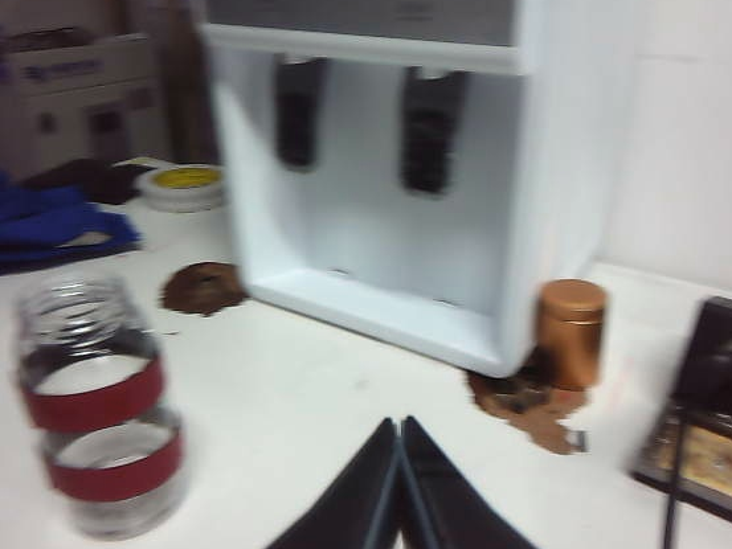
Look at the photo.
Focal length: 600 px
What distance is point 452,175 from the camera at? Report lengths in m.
Approximately 0.386 m.
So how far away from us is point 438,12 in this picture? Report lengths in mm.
It's 328 mm away.
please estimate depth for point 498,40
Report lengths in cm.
It's about 31.8 cm away.
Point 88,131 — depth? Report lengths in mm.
Depth: 1794 mm.
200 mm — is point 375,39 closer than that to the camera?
no
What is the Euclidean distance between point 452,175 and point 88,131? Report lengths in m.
roughly 1.689 m
